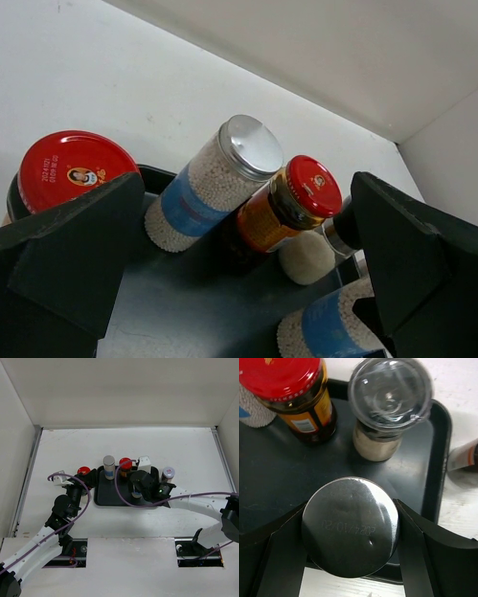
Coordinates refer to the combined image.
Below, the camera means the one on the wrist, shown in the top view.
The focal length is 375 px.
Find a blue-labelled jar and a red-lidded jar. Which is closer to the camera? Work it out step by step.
Blue-labelled jar: at (326, 329), depth ≈ 33.5 cm
Red-lidded jar: at (66, 173), depth ≈ 20.1 cm
Comparison: 20.1 < 33.5
Closer to the camera: red-lidded jar
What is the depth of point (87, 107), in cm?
41.3
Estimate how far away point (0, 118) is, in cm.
34.1
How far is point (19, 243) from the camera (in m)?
0.08
